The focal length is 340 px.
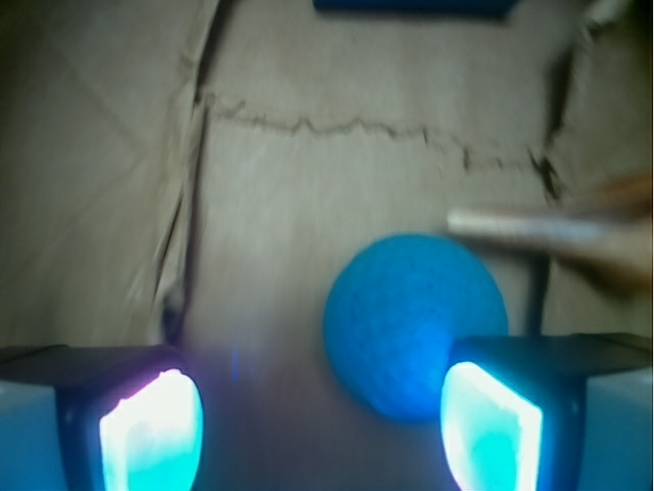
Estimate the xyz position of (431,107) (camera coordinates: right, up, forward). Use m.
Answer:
(0.034, 0.040, 0.094)

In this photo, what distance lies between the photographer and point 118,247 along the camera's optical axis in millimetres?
83

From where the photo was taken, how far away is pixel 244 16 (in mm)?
89

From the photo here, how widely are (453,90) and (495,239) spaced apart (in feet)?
0.148

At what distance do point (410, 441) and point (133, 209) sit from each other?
9.7cm

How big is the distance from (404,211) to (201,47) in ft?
0.226

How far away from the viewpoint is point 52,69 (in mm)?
82

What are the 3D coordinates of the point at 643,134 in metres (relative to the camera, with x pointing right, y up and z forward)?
(0.109, 0.038, 0.097)

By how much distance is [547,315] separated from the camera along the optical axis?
93 millimetres

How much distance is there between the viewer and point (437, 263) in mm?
78

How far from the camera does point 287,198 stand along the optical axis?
90 millimetres

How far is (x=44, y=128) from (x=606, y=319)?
16.9 centimetres

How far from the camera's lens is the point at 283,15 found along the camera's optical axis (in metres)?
0.090

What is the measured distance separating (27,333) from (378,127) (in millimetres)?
108

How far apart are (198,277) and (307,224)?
0.031 meters

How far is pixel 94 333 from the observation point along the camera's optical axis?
82 mm

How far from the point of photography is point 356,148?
92 mm

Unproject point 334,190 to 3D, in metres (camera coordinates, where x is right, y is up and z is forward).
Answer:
(0.006, 0.016, 0.091)
